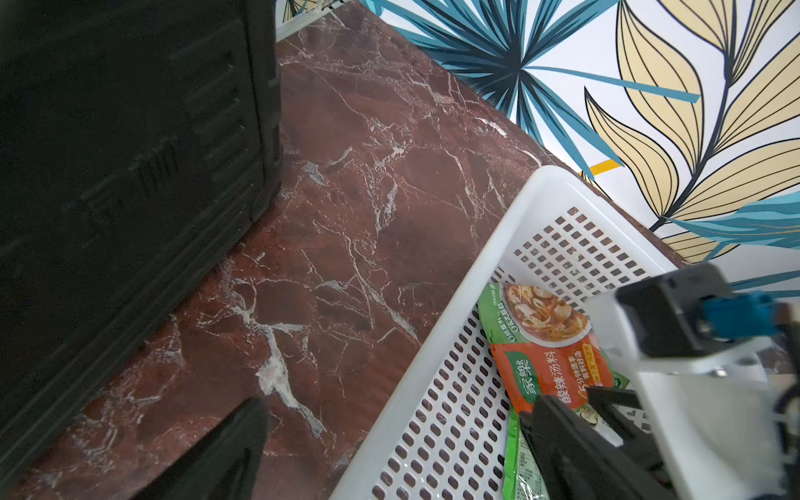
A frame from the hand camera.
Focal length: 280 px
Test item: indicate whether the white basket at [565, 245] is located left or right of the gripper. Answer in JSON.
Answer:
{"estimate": "right"}
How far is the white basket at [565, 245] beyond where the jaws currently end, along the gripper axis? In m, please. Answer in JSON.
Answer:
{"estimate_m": 0.196}
